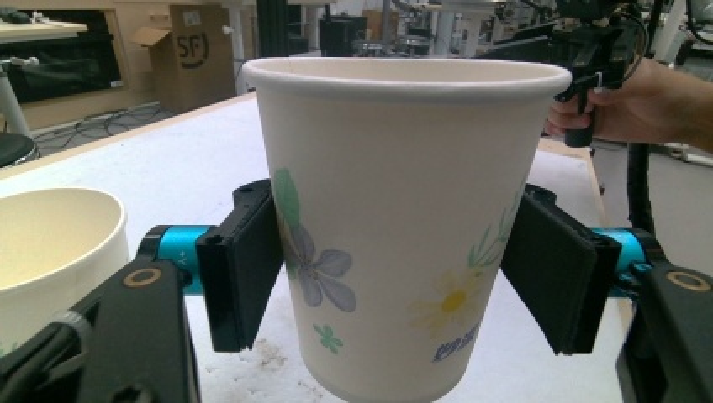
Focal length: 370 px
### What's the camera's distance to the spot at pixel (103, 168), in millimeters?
Close to 358 mm.

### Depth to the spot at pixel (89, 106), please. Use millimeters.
About 2245 mm.

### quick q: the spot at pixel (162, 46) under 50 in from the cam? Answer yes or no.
No

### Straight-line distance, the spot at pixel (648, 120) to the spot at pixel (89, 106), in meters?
Around 2.759 m.

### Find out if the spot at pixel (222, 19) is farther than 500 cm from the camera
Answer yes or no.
No

